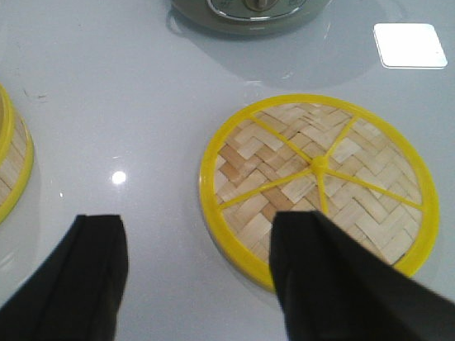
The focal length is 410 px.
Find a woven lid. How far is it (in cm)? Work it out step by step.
Location: (292, 151)
Opposite edges: (202, 199), (430, 176)
Size in the image = sqrt((430 - 202)**2 + (199 - 176)**2) = 229 px
Actual size ~ 21.9 cm
Distance = focal length * actual size / size in the image = 410 * 21.9 / 229 = 39.2 cm
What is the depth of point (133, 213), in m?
0.405
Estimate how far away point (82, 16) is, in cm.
59.3
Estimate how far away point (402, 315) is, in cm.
6.8
